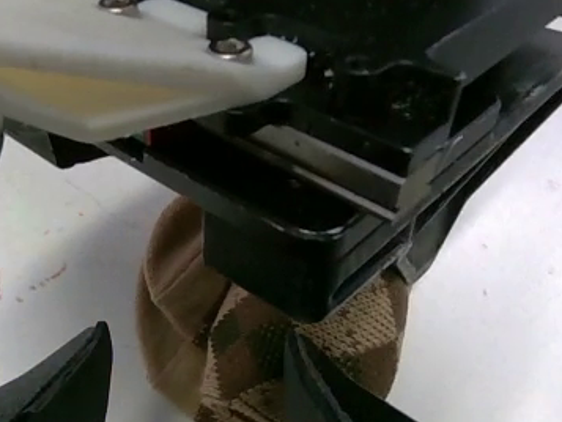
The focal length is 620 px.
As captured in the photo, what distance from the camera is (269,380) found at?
0.491ft

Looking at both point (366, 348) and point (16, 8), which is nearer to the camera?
point (16, 8)

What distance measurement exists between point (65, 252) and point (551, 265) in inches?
7.18

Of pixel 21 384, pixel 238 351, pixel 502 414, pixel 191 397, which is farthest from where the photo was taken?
pixel 502 414

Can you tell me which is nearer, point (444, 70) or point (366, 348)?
point (444, 70)

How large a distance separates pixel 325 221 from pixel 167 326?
11.7 centimetres

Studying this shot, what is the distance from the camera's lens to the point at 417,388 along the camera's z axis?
209 millimetres

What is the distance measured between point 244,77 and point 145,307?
12.8 cm

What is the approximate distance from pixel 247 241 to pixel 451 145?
3.4 cm

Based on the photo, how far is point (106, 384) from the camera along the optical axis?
136 mm

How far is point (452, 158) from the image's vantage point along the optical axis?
95 millimetres

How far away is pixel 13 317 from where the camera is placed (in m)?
0.179

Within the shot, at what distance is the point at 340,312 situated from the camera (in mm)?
156

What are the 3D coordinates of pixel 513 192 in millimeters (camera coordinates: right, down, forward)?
(92, -7, 257)

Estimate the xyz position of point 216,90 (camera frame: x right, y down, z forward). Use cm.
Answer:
(-0.7, -1.3, 6.9)

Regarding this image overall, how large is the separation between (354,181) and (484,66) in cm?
2.5

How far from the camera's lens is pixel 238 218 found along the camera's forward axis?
79mm

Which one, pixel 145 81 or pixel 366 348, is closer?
pixel 145 81

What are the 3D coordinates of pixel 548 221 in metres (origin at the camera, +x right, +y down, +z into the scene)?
(0.106, 0.005, 0.256)

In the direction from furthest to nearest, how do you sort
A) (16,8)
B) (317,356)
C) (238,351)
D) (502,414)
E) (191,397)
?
(502,414) → (191,397) → (238,351) → (317,356) → (16,8)

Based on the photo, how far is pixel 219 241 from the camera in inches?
3.40

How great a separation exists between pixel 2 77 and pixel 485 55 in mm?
61

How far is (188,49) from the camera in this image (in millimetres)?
70
